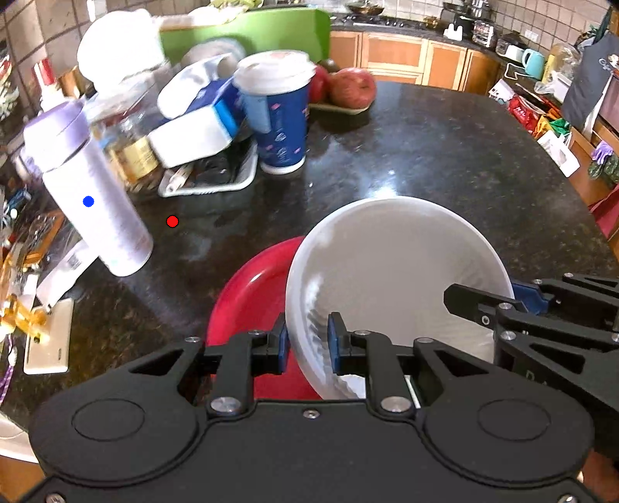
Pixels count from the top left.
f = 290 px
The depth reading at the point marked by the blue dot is 7.8 inches.
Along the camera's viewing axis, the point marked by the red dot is 12.8 inches out.
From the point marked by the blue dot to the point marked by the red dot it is 5.2 inches.
